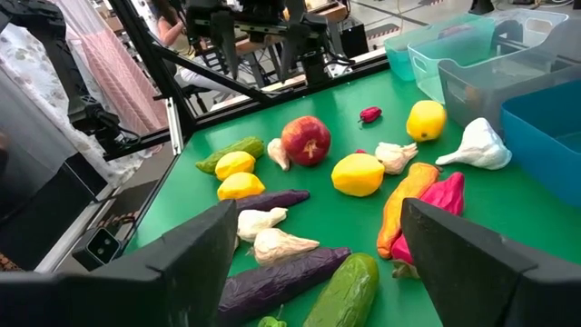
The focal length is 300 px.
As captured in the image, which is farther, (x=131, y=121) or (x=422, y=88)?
(x=131, y=121)

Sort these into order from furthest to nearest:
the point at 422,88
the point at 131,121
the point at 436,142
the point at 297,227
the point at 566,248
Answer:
the point at 131,121, the point at 422,88, the point at 436,142, the point at 297,227, the point at 566,248

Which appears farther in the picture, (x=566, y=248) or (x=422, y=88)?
(x=422, y=88)

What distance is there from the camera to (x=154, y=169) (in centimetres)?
333.7

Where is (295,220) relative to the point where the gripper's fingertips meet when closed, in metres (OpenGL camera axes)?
(-0.004, -0.057, -0.278)

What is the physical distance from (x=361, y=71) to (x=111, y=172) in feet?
11.007

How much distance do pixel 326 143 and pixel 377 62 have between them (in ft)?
1.369

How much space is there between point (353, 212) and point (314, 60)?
473mm

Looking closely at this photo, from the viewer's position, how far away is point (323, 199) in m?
0.401

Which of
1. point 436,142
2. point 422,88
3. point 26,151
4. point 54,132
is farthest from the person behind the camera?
point 54,132

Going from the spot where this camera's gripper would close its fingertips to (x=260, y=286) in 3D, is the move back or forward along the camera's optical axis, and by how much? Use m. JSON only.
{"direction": "forward", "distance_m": 0.171}

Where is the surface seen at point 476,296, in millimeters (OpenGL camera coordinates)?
(44, -32, -70)

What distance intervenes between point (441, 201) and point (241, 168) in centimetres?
30.5

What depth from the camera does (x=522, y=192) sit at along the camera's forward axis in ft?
1.005

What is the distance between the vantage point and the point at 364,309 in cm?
23.5

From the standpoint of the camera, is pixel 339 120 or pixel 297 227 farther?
pixel 339 120

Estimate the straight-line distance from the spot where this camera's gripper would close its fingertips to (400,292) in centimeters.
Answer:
20.2

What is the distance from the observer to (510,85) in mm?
323

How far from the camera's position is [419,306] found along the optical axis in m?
0.248

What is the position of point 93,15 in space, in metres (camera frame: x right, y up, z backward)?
(-2.199, 1.637, -3.259)

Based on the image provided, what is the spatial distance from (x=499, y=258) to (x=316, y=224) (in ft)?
1.015

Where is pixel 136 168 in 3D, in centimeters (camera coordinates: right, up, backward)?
(-186.0, -7.2, -353.8)

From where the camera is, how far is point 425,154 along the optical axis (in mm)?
407

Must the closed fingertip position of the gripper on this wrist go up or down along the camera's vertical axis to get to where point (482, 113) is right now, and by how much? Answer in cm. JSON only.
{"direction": "up", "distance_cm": 7.9}

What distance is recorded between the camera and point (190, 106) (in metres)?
0.808

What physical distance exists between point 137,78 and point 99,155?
42.43 inches

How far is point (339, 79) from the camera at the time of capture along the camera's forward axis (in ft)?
2.436
